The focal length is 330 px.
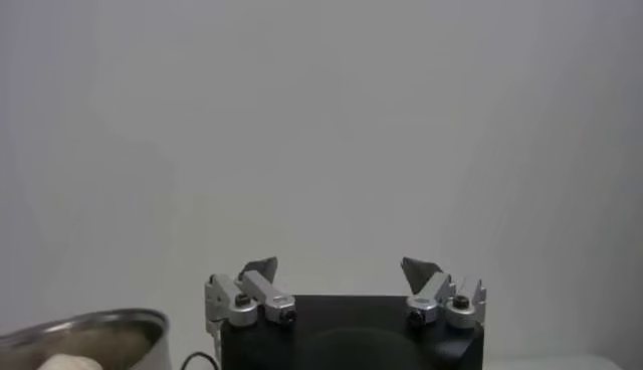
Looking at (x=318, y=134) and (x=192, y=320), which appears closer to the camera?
(x=318, y=134)

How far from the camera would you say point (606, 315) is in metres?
0.49

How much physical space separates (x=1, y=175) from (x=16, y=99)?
0.14m

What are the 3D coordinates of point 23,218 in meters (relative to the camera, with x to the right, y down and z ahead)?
(-0.523, 0.056, 0.566)

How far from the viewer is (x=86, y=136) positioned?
0.57 m

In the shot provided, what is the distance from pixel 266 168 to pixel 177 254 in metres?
0.23

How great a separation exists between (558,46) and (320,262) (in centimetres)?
48.5

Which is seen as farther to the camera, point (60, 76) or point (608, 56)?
point (60, 76)

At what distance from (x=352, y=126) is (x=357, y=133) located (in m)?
0.01

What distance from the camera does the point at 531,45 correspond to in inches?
18.82

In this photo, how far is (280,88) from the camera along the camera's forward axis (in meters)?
0.54

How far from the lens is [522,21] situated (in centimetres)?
47.2

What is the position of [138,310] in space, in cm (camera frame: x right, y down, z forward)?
(-21.5, 14.2, 37.5)

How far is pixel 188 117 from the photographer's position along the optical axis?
0.56 m

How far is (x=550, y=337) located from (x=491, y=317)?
0.293 ft

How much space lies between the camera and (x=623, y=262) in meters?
0.48

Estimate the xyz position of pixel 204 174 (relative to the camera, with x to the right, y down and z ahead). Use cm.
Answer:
(-21.0, -2.1, 56.9)

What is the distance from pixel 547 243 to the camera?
0.50 m

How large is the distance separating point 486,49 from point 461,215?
253mm

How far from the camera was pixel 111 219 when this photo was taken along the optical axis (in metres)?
0.59
